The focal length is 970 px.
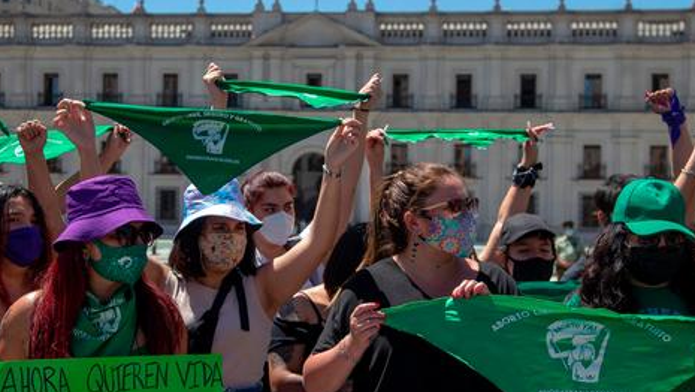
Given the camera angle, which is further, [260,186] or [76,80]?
[76,80]

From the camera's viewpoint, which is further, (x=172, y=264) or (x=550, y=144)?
(x=550, y=144)

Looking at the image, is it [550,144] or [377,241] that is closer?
[377,241]

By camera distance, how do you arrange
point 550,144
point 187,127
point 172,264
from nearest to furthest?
point 172,264, point 187,127, point 550,144

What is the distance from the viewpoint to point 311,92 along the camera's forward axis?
5.65 meters

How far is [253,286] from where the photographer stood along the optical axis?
3576 millimetres

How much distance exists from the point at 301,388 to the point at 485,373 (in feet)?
2.56

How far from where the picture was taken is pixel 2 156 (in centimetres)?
615

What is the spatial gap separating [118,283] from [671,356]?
5.86ft

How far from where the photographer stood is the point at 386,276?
10.8 ft

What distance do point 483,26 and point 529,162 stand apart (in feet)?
135

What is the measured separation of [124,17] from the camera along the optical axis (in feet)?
153

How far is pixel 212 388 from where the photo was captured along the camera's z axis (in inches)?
121

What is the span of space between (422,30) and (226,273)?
42728mm

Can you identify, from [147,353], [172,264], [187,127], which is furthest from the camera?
[187,127]

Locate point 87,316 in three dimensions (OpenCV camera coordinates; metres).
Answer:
(-0.81, 0.37, 3.01)

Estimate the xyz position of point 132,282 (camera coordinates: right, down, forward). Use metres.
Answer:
(-0.67, 0.27, 3.01)

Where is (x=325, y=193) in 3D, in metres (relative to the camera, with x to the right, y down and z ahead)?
(-0.09, -0.01, 3.77)

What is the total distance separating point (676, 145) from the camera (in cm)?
491

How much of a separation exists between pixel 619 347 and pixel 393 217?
0.87 m

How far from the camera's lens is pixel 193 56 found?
151 feet

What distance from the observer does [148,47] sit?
46049 millimetres

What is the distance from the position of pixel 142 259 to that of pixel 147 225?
108 mm
